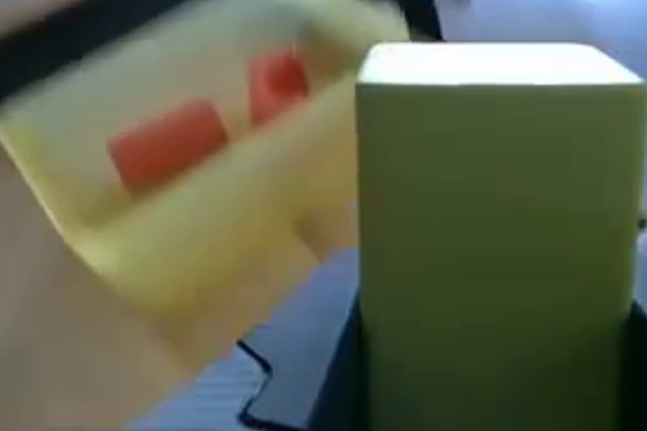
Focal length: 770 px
1. is the yellow bin at (172, 241) too wide for a gripper opening of 30 cm?
a. No
b. Yes
a
2. To reach the yellow-green block at (502, 123), which way would the yellow bin at (172, 241) need to slide across the image, right or left?
a. right
b. left
a
3. With respect to the yellow-green block at (502, 123), does the yellow bin at (172, 241) appear down or up in the frame?
a. down
b. up
a
4. would the yellow-green block at (502, 123) travel farther from the camera or closer to it on its way to the yellow bin at (172, 241)?
a. farther
b. closer
a
